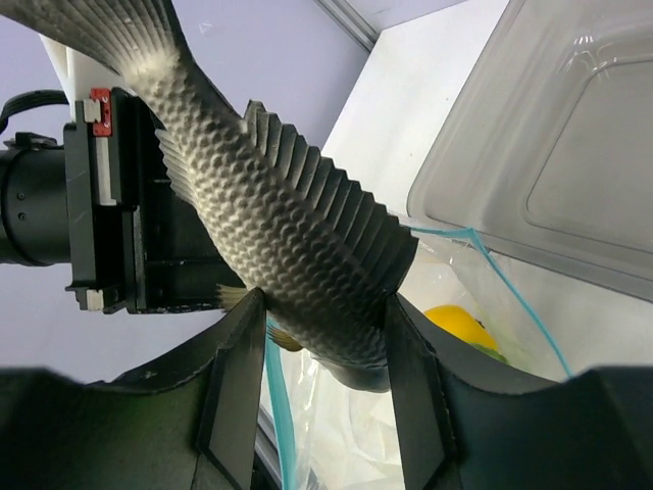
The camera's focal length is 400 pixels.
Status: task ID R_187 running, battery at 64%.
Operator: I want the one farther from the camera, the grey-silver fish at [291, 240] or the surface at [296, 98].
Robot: The farther one is the surface at [296, 98].
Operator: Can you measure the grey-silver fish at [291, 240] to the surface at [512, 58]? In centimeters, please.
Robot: ~41.8 cm
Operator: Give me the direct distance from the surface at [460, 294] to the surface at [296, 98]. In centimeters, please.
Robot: 53.2 cm or so.
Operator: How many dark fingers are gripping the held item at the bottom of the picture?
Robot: Two fingers.
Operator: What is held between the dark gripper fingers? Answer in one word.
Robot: Fish
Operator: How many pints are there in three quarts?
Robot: There are six pints in three quarts.
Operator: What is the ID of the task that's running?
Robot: The running task's ID is R_187.
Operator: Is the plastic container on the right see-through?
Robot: Yes, it is.
